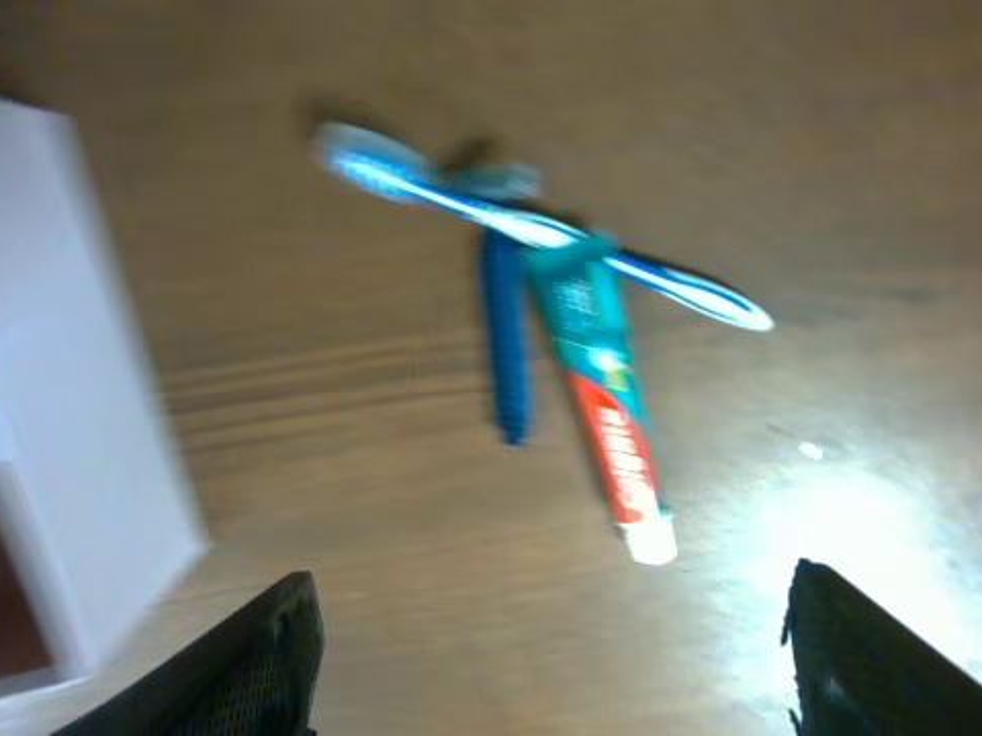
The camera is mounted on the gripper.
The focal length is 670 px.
Question: Say the move that gets the fingers lined up with the toothbrush at [369, 160].
Answer: left: 2.5 inches / up: 1.5 inches

Question: How far does the arm still need to advance before the fingertips are even with the toothbrush at [369, 160]?
Answer: 7.5 inches

